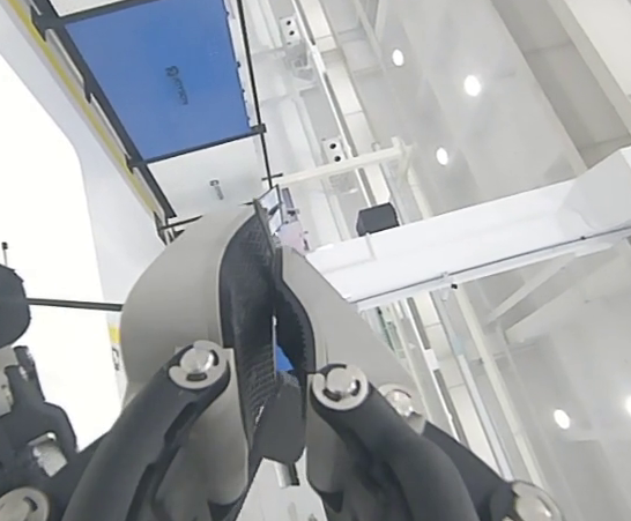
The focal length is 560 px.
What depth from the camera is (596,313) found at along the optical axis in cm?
372.6

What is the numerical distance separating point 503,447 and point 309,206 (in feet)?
9.623

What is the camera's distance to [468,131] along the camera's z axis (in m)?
4.576

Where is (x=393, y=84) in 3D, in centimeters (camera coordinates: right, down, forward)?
(83.9, -191.7, 570.4)

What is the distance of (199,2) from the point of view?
2.373m

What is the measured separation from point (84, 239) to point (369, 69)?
221.16 inches

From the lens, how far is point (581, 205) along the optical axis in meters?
3.217

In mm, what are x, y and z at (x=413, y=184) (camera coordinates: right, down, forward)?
(1026, -816, 5633)

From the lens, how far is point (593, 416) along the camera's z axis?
13.029 feet

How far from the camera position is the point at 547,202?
338.4cm

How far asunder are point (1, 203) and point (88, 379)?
0.226 meters

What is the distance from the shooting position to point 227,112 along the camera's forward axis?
3.002 meters

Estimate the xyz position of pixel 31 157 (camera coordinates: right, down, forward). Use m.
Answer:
(-0.331, -0.120, 0.575)

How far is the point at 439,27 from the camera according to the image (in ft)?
15.443

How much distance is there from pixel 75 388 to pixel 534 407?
477.0 centimetres

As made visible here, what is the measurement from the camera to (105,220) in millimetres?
2568
